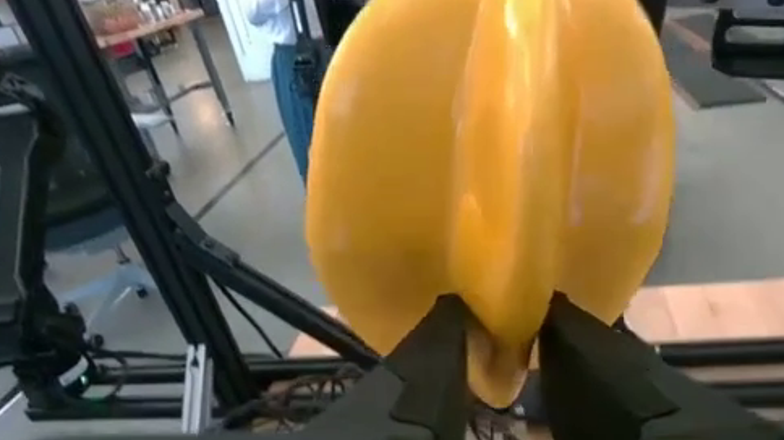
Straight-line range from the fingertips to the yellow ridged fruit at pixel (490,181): 3.4 centimeters.
